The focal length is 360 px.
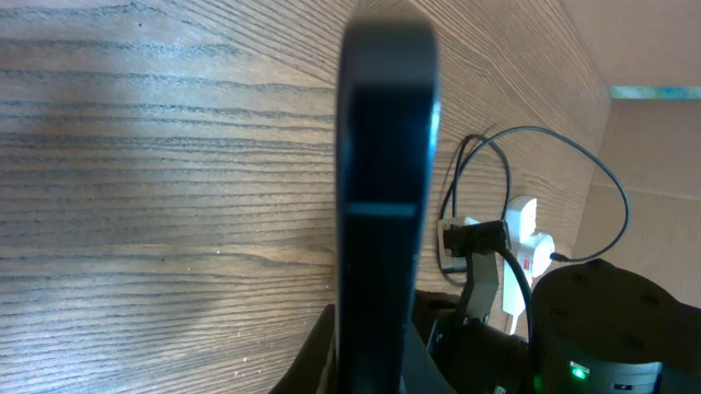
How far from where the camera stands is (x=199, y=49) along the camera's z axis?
7.57 inches

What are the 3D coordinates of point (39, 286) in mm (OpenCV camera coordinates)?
(-145, 41, 164)

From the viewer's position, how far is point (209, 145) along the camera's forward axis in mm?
206

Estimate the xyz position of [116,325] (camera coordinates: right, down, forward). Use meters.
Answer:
(-0.127, 0.069, 0.190)

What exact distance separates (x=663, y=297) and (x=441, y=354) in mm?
124

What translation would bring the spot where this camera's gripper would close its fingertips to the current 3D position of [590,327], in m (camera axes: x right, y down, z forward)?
(0.105, 0.023, 0.057)

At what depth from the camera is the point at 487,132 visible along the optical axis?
44.1cm

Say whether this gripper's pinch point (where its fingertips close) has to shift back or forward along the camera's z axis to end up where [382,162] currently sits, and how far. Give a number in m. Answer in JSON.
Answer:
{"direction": "back", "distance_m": 0.053}

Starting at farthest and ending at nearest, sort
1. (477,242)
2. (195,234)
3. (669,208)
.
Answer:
(669,208) > (477,242) > (195,234)

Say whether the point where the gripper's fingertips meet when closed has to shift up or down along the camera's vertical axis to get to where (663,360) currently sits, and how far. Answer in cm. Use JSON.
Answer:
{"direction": "down", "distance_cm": 2.9}

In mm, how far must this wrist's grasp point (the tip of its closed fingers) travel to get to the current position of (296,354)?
219

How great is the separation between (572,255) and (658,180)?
0.252 meters

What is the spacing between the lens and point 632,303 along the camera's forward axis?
157 mm

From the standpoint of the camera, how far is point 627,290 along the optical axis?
162mm

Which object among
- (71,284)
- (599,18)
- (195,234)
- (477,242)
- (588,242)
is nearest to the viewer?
(71,284)

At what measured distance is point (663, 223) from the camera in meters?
0.789

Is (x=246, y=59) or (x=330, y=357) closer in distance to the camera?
(x=330, y=357)

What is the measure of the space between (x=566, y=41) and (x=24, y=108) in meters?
0.678

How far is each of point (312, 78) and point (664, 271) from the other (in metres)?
0.931

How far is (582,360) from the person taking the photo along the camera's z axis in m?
0.147

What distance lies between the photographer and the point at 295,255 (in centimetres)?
26.7

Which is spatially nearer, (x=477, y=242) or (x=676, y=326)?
(x=676, y=326)

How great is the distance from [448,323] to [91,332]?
8.19 inches

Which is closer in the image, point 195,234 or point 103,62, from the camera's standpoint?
point 103,62

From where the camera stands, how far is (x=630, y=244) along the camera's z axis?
0.826 meters

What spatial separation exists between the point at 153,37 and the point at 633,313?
0.846ft

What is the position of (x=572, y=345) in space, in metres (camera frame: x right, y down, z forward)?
(0.093, 0.062, 0.148)
